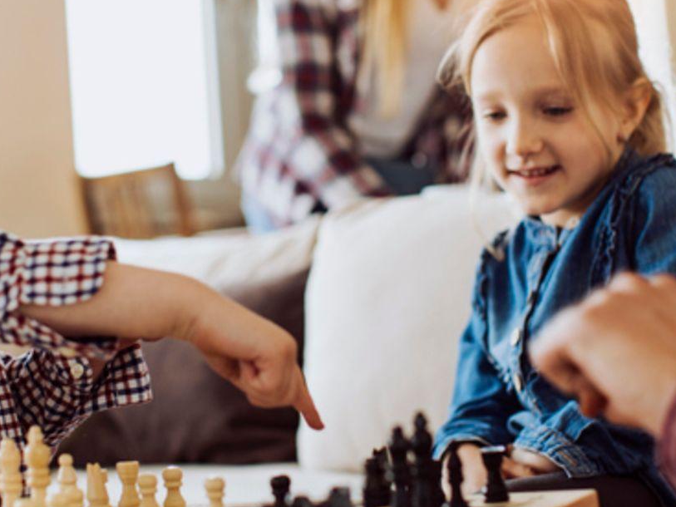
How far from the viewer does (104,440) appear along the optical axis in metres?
2.59

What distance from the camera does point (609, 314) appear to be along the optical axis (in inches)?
33.4

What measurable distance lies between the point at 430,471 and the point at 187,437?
4.85 ft

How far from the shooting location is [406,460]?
1107 mm

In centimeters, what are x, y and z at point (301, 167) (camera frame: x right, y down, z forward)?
(-8, -20, 308)

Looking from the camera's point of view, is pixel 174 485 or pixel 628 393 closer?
pixel 628 393

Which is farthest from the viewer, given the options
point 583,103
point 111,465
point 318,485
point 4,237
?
point 111,465

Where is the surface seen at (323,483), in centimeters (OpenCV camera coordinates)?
(-2, 37, 218)

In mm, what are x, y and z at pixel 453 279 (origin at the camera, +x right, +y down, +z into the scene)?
(193, 44, 2243)

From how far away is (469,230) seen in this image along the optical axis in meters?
2.26

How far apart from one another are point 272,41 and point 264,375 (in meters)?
3.65

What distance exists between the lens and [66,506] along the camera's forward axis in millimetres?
1044

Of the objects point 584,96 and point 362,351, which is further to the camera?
point 362,351

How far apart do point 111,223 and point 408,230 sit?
1.77 m

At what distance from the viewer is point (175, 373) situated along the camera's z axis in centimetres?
255

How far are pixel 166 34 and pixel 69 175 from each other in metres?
1.04

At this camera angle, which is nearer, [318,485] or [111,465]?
[318,485]

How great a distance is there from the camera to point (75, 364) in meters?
1.43

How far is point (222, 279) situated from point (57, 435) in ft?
3.73

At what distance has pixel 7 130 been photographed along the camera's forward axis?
12.0 feet

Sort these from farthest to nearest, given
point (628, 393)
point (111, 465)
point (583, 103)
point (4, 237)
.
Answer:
1. point (111, 465)
2. point (583, 103)
3. point (4, 237)
4. point (628, 393)

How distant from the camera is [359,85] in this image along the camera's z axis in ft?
10.2

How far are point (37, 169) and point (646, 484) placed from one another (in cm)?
253
